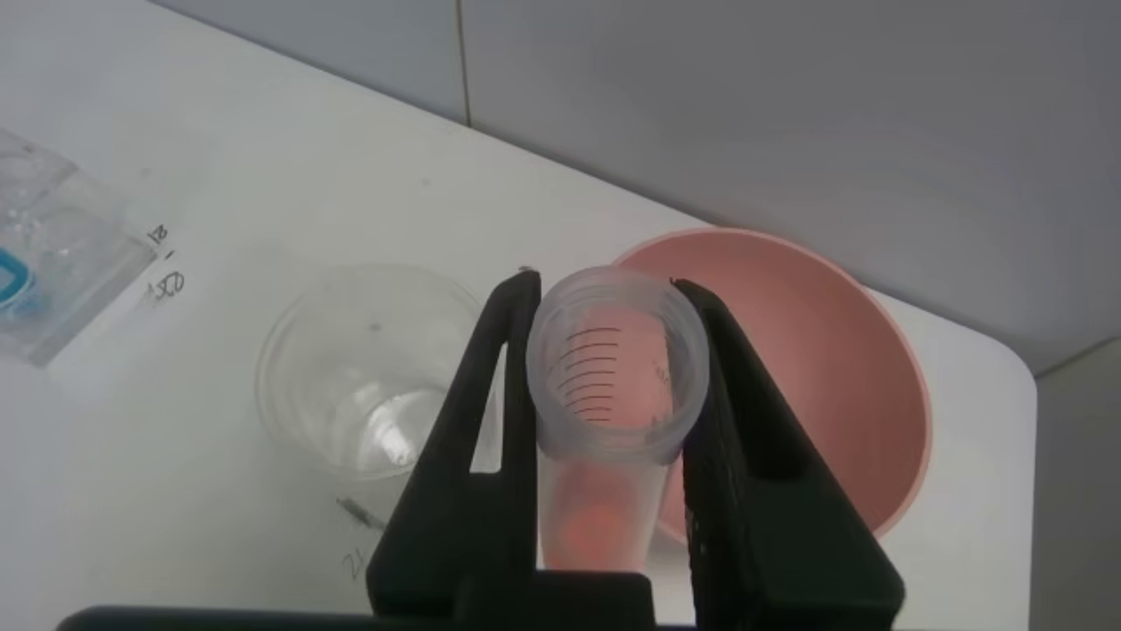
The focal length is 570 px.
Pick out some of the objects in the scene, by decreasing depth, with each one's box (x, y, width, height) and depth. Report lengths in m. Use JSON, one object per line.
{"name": "clear plastic bag", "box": [0, 130, 156, 236], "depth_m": 0.297}
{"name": "pink bowl", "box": [617, 228, 315, 314], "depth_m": 0.270}

